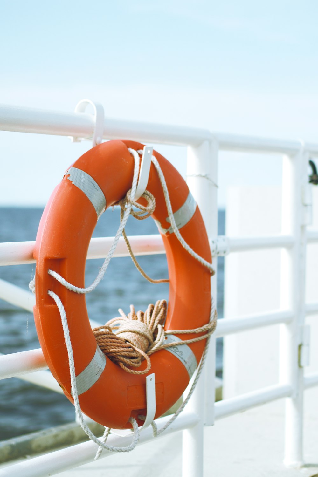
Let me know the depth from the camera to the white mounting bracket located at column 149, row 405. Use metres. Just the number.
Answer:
2.11
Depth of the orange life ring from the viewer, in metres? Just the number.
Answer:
1.97
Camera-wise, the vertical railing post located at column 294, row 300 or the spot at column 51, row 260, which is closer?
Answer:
spot at column 51, row 260
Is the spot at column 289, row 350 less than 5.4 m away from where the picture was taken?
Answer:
Yes.
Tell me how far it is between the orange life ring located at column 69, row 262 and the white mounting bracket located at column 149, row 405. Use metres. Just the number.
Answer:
0.44
